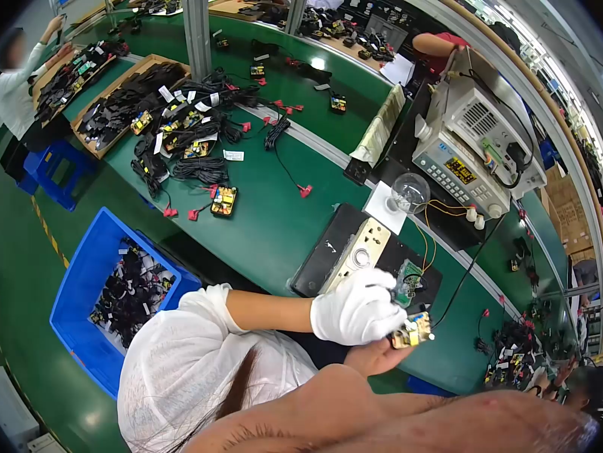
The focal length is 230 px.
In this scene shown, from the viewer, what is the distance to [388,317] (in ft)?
0.725

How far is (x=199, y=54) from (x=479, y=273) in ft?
3.011

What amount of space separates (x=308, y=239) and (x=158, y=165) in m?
0.334

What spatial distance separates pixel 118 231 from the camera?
711 mm

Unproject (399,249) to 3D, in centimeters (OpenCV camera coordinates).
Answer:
(19.6, 4.5, 43.3)

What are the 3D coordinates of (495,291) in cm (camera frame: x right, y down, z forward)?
(58.8, 19.0, 49.7)

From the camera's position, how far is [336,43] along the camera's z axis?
2.235ft

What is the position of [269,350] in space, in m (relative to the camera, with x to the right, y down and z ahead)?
(-0.043, 0.167, 0.279)

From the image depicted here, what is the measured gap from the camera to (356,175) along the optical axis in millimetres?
479

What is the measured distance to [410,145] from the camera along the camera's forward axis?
423mm

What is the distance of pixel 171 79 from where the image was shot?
0.466 metres

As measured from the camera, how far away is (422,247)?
17.55 inches

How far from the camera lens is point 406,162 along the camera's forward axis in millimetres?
409

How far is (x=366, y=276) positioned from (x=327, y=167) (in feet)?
0.947

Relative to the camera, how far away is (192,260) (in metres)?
1.226

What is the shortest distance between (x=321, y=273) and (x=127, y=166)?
0.474 m

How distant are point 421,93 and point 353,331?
63.1cm

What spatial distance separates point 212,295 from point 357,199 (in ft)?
1.107
